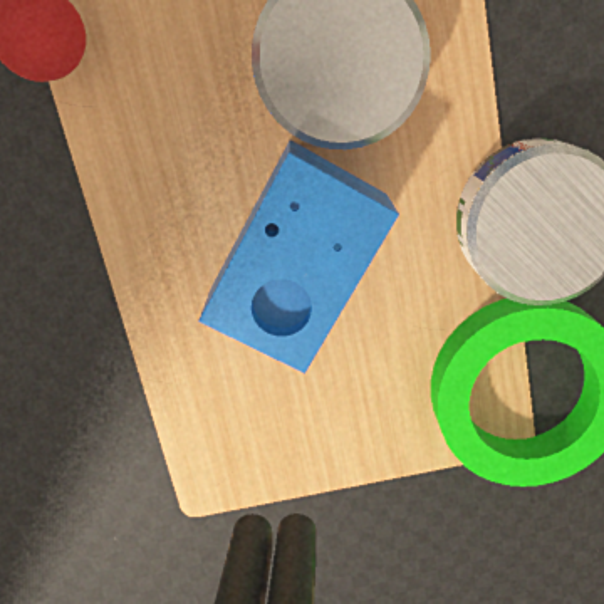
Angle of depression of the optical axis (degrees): 71
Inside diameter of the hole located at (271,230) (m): 0.007
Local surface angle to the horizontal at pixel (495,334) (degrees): 0
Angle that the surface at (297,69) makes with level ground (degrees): 0
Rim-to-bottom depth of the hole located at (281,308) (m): 0.012
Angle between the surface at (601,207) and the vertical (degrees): 90
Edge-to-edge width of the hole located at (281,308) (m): 0.030
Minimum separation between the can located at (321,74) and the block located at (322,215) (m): 0.005
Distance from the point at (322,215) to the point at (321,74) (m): 0.066
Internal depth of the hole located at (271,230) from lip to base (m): 0.013
